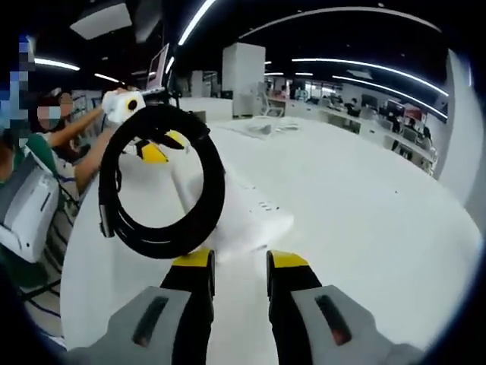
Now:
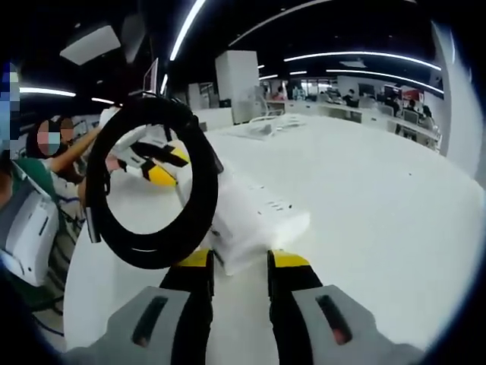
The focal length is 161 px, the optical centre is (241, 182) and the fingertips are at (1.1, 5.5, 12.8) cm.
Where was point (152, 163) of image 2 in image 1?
[146, 142]
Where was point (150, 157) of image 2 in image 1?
[148, 138]
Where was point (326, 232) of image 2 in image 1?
[309, 233]
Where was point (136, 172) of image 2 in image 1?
[131, 151]
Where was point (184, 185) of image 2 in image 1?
[189, 183]
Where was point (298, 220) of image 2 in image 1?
[283, 220]
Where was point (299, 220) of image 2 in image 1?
[284, 220]
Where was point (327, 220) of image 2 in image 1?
[310, 223]
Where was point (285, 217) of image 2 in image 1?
[273, 217]
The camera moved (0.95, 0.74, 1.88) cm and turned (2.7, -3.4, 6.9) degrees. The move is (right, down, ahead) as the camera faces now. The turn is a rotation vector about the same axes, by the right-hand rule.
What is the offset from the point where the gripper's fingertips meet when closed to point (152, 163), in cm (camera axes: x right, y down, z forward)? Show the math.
Same point in image 1: (146, 142)
Lens distortion: too large to triangulate
Estimated depth ≈ 24.3 cm
Right of the camera ≈ -15.1 cm
Down from the camera ≈ -3.2 cm
Offset = (right, down, depth) - fingertips = (-15.1, -3.2, 24.3) - (1.1, 5.5, 12.8) = (-16.2, -8.7, 11.5) cm
Between the fingers? no
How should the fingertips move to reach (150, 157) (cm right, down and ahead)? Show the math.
Same point in image 1: (148, 138)
Lens distortion: too large to triangulate
Estimated depth ≈ 28.0 cm
Right of the camera ≈ -17.9 cm
Down from the camera ≈ -5.0 cm
Offset = (right, down, depth) - fingertips = (-17.9, -5.0, 28.0) - (1.1, 5.5, 12.8) = (-19.0, -10.5, 15.2) cm
Between the fingers? no
